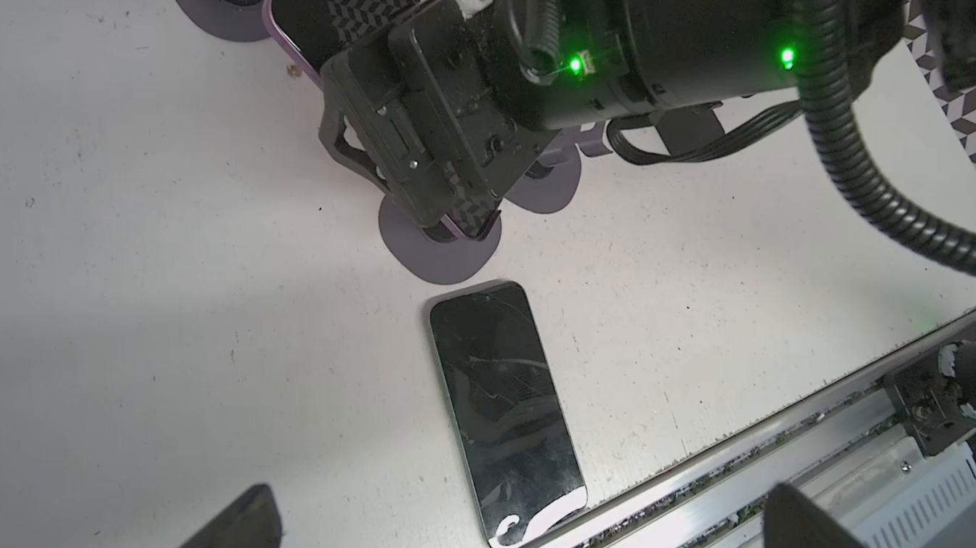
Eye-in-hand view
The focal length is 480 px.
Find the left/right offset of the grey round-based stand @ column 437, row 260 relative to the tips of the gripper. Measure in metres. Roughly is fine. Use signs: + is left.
0.04
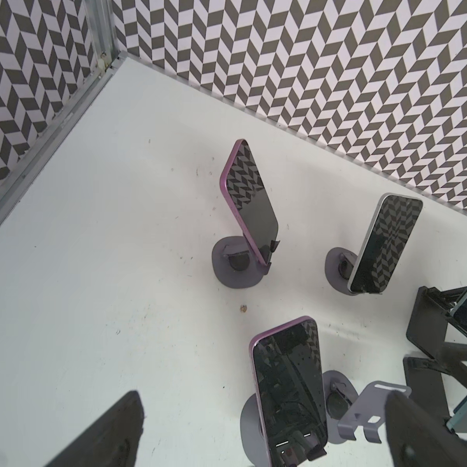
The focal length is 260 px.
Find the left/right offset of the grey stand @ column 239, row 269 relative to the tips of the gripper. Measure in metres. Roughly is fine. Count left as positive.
0.02
